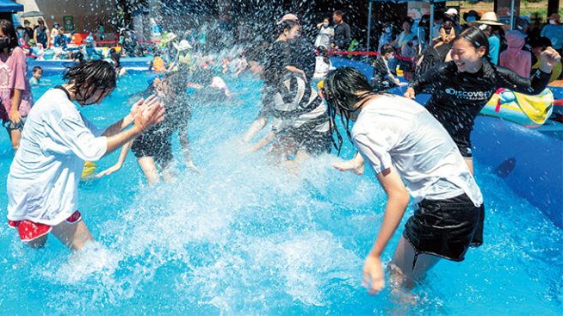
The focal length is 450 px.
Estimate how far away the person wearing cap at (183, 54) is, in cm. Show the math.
Endpoints: (183, 39), (184, 64)
Real size ≈ 35.5 cm
Size in pixels = √((184 − 183)² + (64 − 39)²) = 25 px
Depth = focal length × real size / size in pixels = 450 × 35.5 / 25 = 639.0 cm
